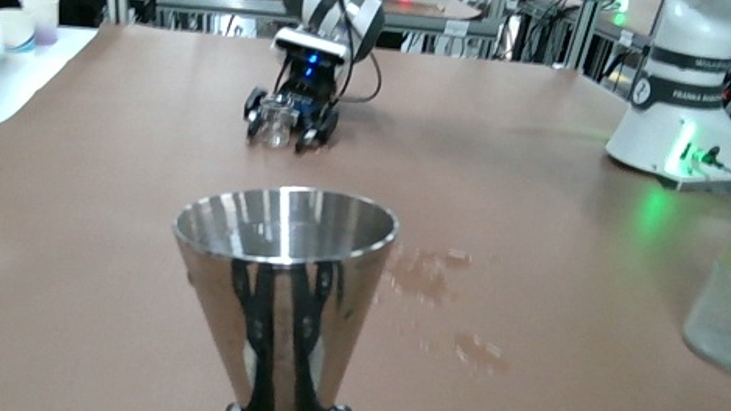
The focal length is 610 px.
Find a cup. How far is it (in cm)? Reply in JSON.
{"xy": [14, 21], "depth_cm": 113.1}
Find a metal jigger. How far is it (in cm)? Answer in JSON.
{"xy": [283, 262], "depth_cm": 10.9}
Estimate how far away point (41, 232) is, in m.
0.62
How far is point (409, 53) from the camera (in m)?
1.53
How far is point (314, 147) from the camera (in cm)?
90.4
